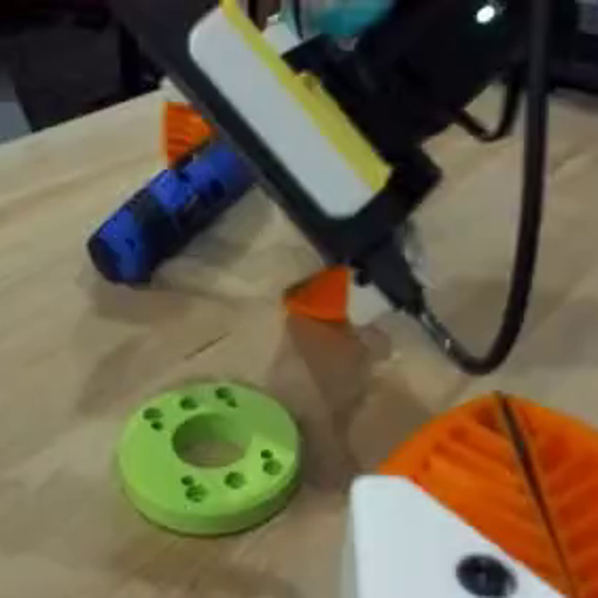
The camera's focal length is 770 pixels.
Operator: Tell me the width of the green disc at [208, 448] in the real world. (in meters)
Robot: 0.085 m
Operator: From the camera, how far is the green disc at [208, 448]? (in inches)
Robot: 15.6 in
